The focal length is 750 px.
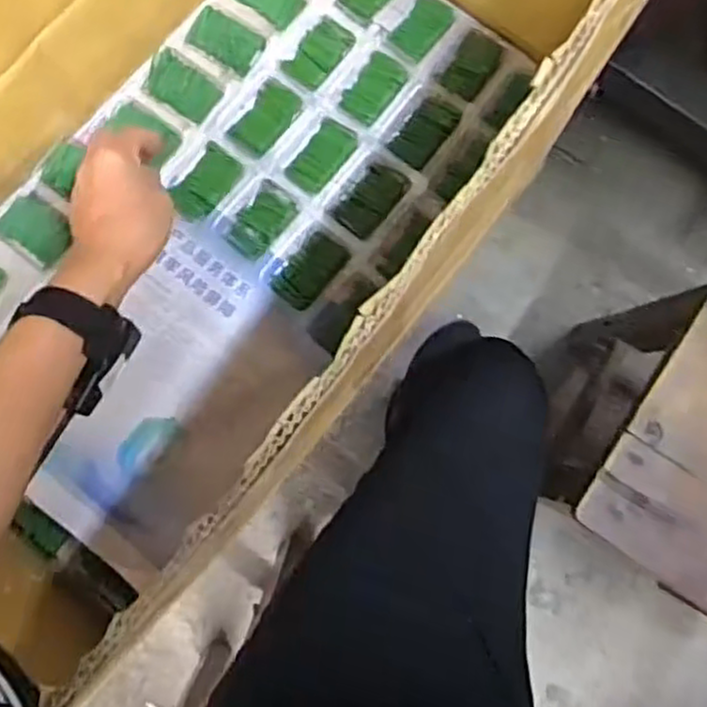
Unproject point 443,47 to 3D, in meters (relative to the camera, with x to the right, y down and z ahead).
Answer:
(0.081, -0.276, 0.646)

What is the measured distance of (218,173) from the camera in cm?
62.5

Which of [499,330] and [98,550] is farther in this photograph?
[499,330]

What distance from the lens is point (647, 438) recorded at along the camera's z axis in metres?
0.64

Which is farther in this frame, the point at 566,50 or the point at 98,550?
the point at 98,550

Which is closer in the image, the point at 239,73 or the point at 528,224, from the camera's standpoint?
the point at 239,73

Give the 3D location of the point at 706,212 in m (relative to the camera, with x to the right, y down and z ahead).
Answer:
(0.570, -0.230, 1.183)

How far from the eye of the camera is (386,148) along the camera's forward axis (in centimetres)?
63.0

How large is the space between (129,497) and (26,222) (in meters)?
0.24

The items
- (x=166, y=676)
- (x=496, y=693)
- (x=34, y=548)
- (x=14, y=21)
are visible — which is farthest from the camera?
(x=166, y=676)

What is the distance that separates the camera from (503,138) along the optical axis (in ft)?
1.15

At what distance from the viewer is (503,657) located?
0.58 meters

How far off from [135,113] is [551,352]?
730mm

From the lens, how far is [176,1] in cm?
62.8

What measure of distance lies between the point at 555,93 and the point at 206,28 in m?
0.40

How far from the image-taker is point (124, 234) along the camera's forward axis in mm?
481

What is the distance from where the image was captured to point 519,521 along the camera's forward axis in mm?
615

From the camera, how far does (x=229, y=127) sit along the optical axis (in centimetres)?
63.3

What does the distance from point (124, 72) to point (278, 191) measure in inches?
6.77

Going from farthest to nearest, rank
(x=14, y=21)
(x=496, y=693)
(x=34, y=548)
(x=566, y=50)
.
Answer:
(x=34, y=548), (x=496, y=693), (x=14, y=21), (x=566, y=50)

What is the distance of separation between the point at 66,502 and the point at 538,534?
2.371 feet

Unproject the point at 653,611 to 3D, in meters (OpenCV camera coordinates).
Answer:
(0.412, 0.347, 1.069)

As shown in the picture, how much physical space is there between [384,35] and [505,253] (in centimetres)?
54.1
